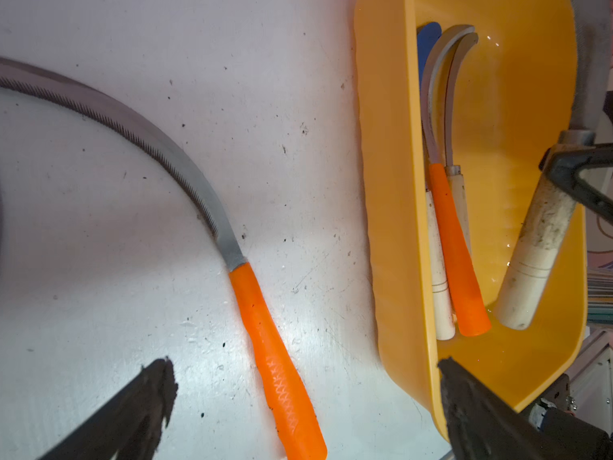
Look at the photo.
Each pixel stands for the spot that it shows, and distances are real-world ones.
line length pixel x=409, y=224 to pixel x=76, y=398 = 205 millimeters
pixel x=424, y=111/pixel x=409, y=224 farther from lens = pixel x=424, y=111
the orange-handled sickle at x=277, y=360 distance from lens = 181 millimeters
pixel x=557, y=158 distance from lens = 177 millimeters
